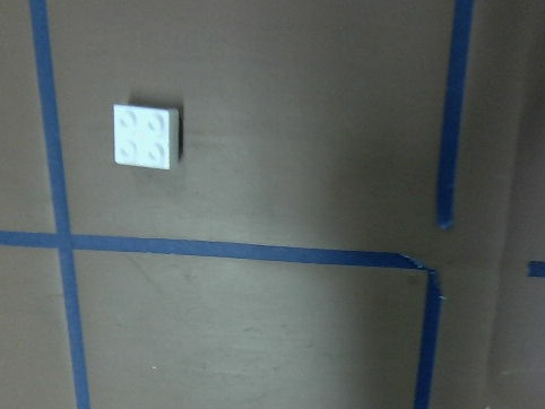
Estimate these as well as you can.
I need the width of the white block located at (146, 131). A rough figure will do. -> Around 4 centimetres
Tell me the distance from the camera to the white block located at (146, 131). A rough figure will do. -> Around 30 centimetres
